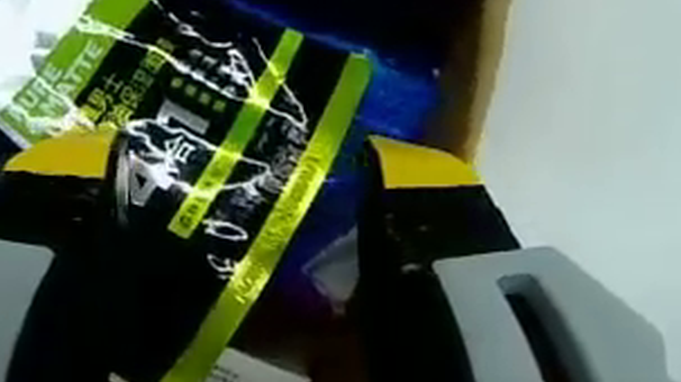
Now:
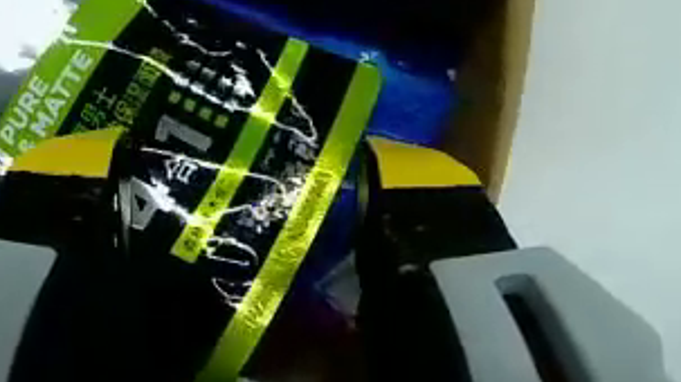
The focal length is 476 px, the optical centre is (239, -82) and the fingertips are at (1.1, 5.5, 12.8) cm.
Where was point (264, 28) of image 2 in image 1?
[263, 21]
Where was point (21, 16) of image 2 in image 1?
[38, 7]
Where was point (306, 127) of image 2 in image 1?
[297, 113]
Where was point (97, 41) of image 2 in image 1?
[108, 31]
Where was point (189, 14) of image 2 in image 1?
[193, 7]
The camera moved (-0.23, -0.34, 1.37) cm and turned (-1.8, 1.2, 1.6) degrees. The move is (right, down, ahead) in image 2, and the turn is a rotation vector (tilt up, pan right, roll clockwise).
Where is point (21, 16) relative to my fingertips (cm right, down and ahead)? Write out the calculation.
Same point in image 1: (38, 7)
Lens distortion: significant, but it mostly cancels in the depth
Corrected for the turn = (38, 7) rotated by (1.8, -1.2, -1.6) degrees = (30, -2)
Parallax in y = -2 - 16 = -18 px
Pixels from centre = -2 - (-82) = 80 px
Depth = (focal length · move down - pixels from centre · move ahead) / parallax = (476 · (-0.34) - 80 · 1.37) / (-18) = (-161.84 - 109.6) / (-18) = -271.44 / (-18) = 15.1 cm
Right of the camera ≈ -7.6 cm
Down from the camera ≈ 3.4 cm
From the fingertips = (right, down, depth) - fingertips = (-7.6, 3.4, 15.1) - (1.1, 5.5, 12.8) = (-8.7, -2.1, 2.3) cm
Between the fingers? no
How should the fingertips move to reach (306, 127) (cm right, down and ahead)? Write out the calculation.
Same point in image 1: (297, 113)
Lens distortion: too large to triangulate
Depth by eye ≈ 11.7 cm
Right of the camera ≈ 1.8 cm
Down from the camera ≈ 5.5 cm
From the fingertips = (right, down, depth) - fingertips = (1.8, 5.5, 11.7) - (1.1, 5.5, 12.8) = (0.7, 0.0, -1.1) cm
Between the fingers? yes
